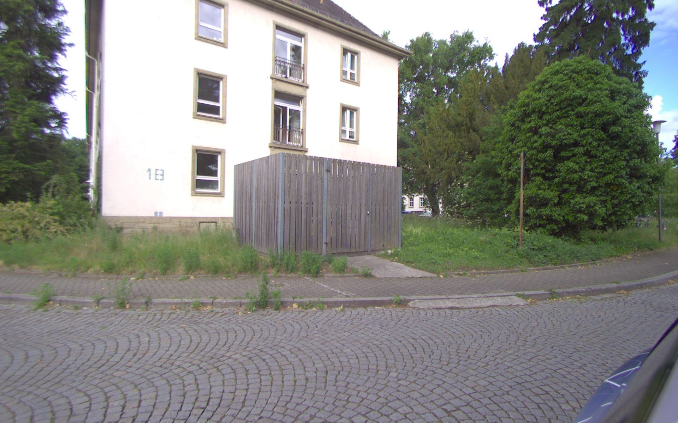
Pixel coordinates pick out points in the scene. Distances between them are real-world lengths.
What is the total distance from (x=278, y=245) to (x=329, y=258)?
4.17 ft

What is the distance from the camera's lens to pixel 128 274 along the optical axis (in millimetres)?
7429

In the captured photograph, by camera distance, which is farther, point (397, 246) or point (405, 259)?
point (397, 246)

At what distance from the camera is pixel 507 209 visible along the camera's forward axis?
1468 centimetres

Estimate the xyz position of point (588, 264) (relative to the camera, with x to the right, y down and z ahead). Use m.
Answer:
(6.94, 1.51, 9.57)

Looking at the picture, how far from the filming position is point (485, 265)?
8.38m

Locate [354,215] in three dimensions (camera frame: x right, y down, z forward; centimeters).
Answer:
(55, 21, 955)

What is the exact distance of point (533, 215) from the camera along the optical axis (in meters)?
13.0

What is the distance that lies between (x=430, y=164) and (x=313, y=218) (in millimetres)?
16971

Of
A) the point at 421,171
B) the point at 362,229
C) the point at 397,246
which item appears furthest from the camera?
the point at 421,171

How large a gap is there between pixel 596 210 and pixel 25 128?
62.4 ft

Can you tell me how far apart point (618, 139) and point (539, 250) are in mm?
5226

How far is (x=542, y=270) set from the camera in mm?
8472

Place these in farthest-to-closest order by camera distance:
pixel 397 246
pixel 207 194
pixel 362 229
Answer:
pixel 207 194
pixel 397 246
pixel 362 229

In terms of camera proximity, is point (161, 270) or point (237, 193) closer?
point (161, 270)

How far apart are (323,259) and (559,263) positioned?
20.6ft

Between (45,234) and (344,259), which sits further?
(45,234)

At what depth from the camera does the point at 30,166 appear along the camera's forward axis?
14294 millimetres

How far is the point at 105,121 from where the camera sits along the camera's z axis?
14.3m

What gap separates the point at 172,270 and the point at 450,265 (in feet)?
20.3

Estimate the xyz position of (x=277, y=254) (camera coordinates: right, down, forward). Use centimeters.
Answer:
(-127, 101, 776)

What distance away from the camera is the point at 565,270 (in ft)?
28.6

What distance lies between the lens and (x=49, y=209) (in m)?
12.3
